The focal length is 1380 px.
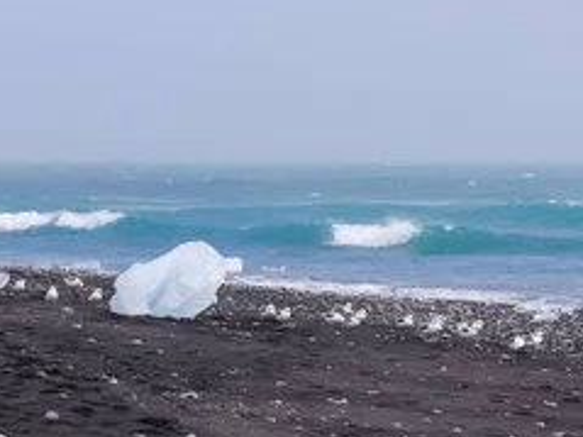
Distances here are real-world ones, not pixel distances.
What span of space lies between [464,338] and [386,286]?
14.4 m

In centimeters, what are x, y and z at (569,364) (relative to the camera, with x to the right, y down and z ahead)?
(336, 177, 1651)

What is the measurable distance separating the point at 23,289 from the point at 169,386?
8.93 m

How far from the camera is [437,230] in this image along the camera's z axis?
2088 inches

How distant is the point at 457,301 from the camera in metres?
27.2

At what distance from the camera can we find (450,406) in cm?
1275

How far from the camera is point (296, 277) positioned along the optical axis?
1498 inches

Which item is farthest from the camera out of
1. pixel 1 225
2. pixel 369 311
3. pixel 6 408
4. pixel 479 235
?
pixel 1 225

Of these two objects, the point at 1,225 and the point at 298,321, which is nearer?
the point at 298,321

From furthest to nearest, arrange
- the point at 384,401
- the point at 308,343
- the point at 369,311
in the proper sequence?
the point at 369,311, the point at 308,343, the point at 384,401

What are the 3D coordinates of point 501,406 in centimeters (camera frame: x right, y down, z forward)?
(198, 177, 1290)

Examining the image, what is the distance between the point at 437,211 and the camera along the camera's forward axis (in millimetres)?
72509

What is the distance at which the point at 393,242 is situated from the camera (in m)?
53.2

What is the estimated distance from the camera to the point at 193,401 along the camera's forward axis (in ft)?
39.4

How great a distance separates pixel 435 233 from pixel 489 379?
37.6 metres

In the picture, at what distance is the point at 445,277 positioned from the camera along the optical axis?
3837cm

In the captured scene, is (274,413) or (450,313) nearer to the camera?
(274,413)

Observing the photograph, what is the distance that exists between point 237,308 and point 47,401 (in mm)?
9822

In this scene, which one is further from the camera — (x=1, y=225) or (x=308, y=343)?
(x=1, y=225)

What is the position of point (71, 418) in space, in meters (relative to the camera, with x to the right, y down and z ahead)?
(-1.67, 1.52, 10.58)

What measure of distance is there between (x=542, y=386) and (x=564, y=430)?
2.77m

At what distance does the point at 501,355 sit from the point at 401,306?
7.18m

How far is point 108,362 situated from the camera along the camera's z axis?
13.9 metres
